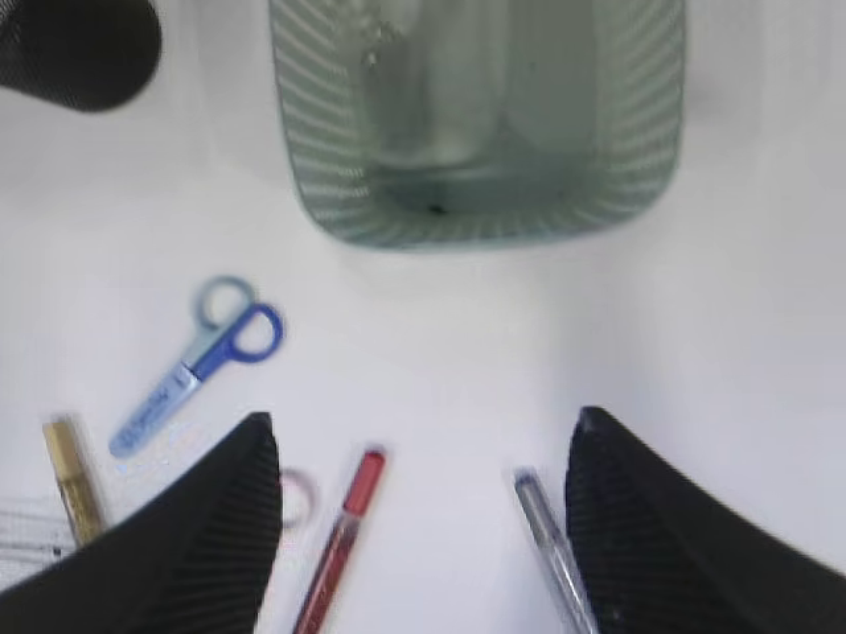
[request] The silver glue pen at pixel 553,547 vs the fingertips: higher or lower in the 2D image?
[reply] lower
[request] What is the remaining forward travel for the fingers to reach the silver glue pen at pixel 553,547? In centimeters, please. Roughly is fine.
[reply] 14cm
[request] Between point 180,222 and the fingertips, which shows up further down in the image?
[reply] the fingertips
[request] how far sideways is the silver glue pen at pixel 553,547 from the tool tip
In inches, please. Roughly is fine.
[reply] 3in right
